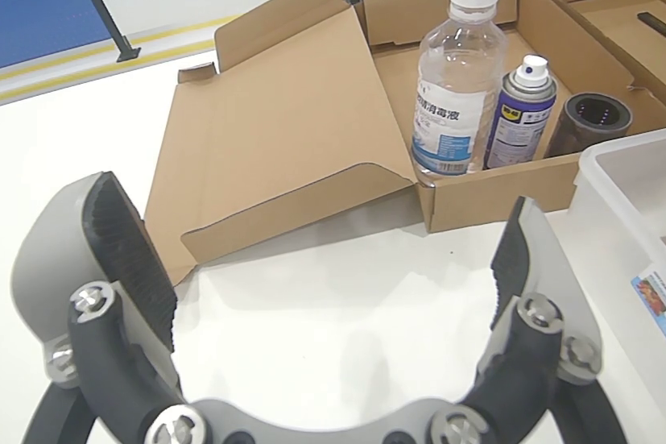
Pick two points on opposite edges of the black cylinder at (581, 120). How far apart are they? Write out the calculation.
True size ~ 5.7 cm
Edges: (554, 131), (625, 105)
Apparent size = sqrt((625 - 554)**2 + (131 - 105)**2) = 76 px
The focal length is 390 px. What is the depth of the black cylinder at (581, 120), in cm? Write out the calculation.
Depth = focal length * true size / apparent size = 390 * 5.7 / 76 = 29.2 cm
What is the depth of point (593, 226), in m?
0.254
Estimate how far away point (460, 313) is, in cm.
28.9
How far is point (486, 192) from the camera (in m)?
0.302
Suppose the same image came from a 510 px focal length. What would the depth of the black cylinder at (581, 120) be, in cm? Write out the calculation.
Depth = focal length * true size / apparent size = 510 * 5.7 / 76 = 38.2 cm
